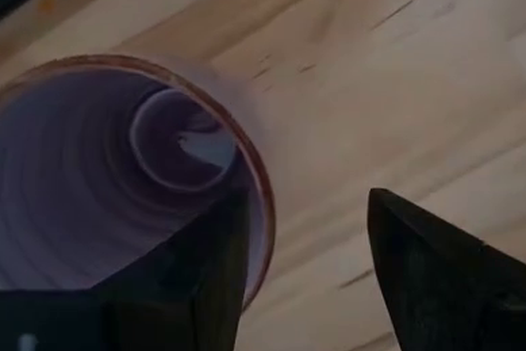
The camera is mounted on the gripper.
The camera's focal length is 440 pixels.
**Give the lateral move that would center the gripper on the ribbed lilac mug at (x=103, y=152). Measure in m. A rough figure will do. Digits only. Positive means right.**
-0.09

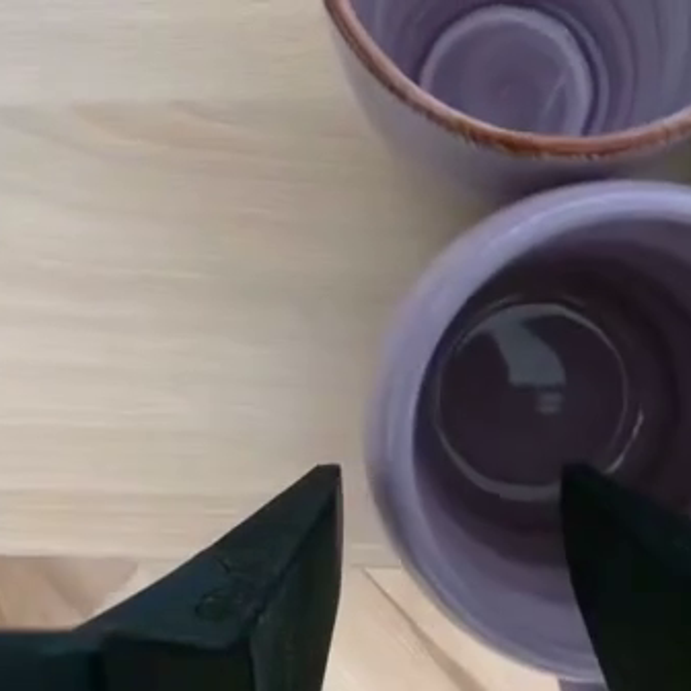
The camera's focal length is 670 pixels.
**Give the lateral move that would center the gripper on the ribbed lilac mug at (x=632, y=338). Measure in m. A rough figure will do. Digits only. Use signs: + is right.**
+0.05

